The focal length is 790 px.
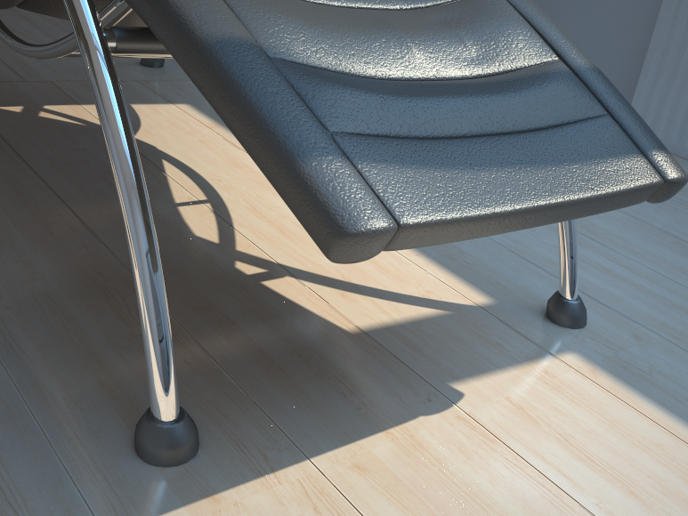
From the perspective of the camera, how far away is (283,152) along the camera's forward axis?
78 centimetres

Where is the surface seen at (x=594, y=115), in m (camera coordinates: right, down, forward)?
(0.35, -0.20, 1.10)

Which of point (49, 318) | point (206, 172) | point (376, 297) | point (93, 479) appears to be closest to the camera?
point (93, 479)

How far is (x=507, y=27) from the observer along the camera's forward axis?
1.18m

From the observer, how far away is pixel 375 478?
944 millimetres

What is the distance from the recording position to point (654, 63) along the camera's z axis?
2587mm

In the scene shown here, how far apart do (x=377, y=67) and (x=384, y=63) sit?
2cm

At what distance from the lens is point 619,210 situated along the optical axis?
198 centimetres

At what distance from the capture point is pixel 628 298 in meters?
1.51

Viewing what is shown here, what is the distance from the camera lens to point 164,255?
1392mm

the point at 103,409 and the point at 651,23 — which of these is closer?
the point at 103,409

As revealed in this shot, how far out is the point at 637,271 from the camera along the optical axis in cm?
163

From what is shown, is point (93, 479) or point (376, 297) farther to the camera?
point (376, 297)

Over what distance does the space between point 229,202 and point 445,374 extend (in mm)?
681

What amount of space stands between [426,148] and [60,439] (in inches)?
21.4

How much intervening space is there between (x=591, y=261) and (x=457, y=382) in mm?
635

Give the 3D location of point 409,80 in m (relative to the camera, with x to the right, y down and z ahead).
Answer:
(0.09, -0.23, 1.03)

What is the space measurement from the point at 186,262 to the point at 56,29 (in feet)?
5.93

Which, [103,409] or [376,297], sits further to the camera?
[376,297]

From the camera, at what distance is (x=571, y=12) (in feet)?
9.71

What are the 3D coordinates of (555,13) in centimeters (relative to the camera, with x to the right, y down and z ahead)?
(82, -94, 302)

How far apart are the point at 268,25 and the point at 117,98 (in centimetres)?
19

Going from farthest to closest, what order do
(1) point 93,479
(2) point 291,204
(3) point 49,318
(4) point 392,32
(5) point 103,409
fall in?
(3) point 49,318, (4) point 392,32, (5) point 103,409, (1) point 93,479, (2) point 291,204
